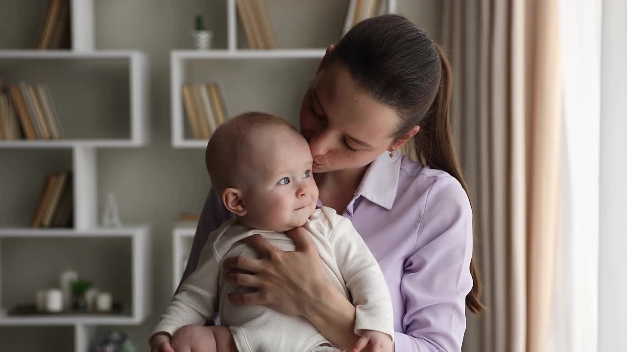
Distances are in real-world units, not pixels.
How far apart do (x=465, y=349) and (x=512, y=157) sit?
99 centimetres

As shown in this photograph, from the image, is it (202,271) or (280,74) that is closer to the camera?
(202,271)

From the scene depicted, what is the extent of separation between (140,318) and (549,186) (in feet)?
6.71

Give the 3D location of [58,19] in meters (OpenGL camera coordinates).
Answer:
(-1.30, 0.80, -3.04)

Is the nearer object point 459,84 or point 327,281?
point 327,281

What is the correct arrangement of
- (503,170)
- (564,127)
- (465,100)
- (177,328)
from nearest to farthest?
(177,328), (564,127), (503,170), (465,100)

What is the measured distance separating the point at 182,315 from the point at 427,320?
522 mm

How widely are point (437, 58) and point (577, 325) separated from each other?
1.14 metres

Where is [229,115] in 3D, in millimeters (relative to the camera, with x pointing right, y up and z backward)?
(-447, 324, -3164)

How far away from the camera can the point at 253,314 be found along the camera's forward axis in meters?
1.19

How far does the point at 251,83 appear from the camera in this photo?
321cm

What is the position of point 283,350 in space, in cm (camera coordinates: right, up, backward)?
(-6, -34, -116)

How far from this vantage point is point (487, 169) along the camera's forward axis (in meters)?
2.54

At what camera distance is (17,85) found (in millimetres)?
3137

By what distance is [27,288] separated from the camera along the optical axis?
327 cm

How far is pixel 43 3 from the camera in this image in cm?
317

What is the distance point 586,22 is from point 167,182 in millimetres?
2192

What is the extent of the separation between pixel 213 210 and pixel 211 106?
157 cm

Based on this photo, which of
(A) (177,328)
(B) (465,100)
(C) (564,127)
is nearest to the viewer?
(A) (177,328)

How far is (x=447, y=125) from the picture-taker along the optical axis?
147 cm

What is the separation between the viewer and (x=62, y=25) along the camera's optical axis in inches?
119

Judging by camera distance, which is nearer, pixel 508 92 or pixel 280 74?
pixel 508 92

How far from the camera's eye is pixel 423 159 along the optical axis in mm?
1552
